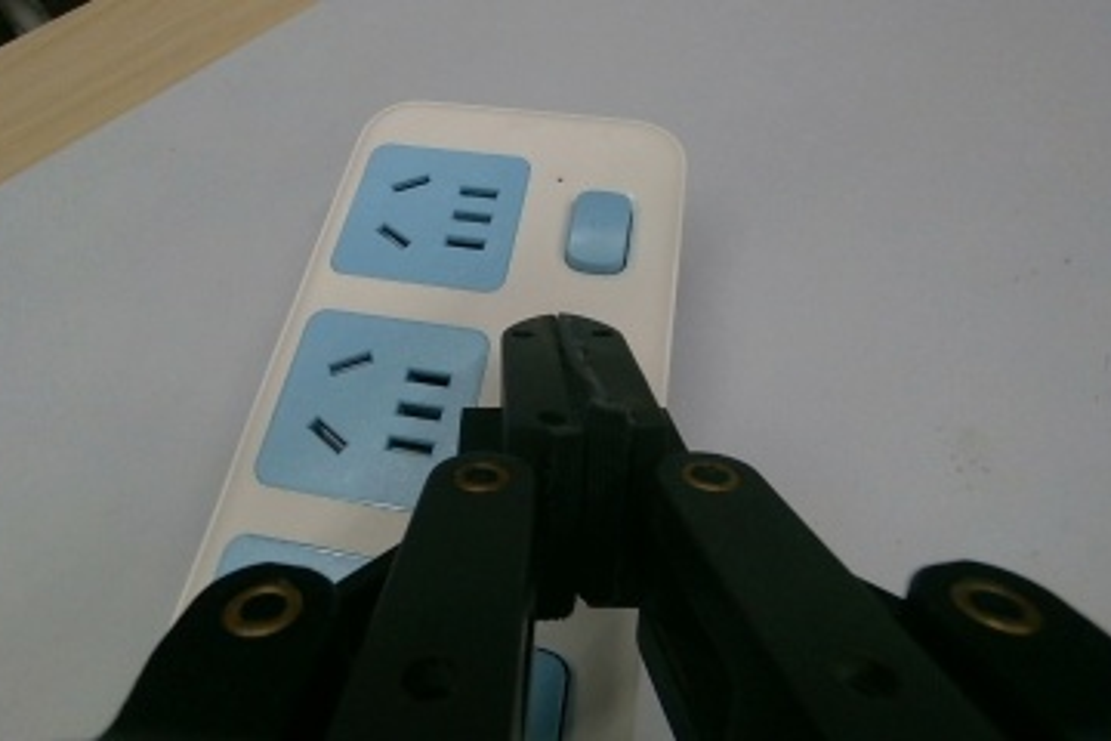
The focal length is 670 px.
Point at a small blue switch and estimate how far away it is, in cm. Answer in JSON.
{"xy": [603, 208], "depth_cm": 12.9}
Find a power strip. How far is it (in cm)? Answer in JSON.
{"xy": [507, 211], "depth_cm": 13.1}
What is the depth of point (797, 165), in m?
0.170
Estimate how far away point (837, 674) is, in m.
0.049
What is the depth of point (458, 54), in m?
0.196
